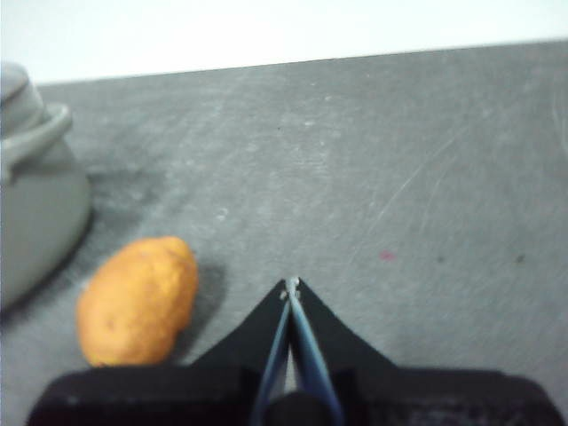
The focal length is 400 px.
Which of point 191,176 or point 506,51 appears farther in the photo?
point 506,51

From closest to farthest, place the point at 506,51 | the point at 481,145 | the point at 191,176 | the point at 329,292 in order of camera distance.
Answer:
the point at 329,292 → the point at 481,145 → the point at 191,176 → the point at 506,51

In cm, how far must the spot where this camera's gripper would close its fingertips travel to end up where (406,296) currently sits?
15.7

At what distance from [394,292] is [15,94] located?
12.08 inches

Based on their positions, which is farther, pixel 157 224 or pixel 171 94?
pixel 171 94

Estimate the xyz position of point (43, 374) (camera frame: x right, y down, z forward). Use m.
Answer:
(-0.161, 0.106, 0.261)

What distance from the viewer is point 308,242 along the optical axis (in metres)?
0.325

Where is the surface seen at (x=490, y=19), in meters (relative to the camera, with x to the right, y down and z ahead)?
(0.322, -0.312, 0.649)

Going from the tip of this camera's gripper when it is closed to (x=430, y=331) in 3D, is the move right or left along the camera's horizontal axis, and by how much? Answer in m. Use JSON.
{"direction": "right", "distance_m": 0.085}

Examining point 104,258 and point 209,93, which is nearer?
point 104,258

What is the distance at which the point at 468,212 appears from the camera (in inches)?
12.85

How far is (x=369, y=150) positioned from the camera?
43.3cm

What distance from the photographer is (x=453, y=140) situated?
0.423 meters

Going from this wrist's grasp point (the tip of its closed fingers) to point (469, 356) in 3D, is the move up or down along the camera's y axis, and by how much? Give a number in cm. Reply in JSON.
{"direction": "down", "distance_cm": 5.6}

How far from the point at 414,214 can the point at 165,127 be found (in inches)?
15.26

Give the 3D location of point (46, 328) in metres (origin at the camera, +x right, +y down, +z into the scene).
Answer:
(-0.178, 0.085, 0.292)

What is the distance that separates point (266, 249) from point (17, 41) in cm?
81.6

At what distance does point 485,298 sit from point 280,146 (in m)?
0.287

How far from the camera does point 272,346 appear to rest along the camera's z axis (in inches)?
3.46

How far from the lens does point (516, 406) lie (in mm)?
53

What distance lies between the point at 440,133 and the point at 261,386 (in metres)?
0.418

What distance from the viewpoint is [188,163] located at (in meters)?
0.470

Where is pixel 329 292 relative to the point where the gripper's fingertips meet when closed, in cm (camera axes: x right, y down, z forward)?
(2.7, 3.1, 14.6)

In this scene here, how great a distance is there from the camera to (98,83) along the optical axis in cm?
80.4

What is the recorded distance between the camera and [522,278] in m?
0.266

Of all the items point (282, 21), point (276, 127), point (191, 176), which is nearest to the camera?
point (191, 176)

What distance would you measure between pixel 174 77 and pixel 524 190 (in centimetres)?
64.5
